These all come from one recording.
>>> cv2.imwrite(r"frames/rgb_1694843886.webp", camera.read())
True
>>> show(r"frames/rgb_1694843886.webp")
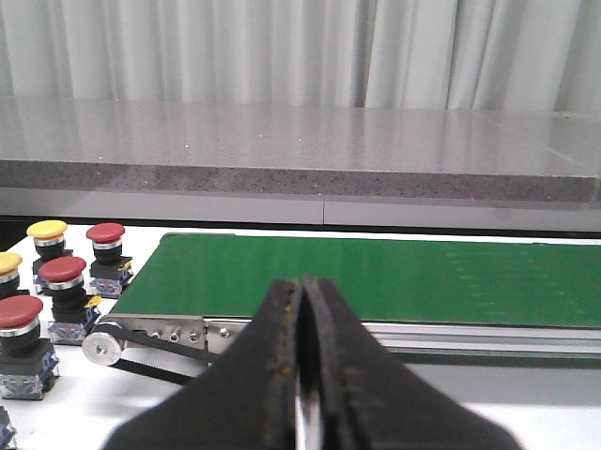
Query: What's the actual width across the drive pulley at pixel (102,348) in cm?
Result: 2.8 centimeters
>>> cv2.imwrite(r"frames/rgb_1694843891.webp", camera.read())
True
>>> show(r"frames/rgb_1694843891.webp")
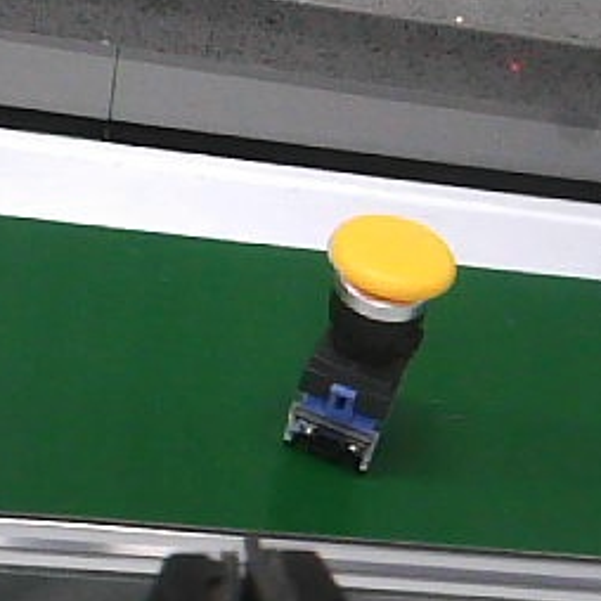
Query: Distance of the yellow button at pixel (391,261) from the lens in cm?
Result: 33.3 centimeters
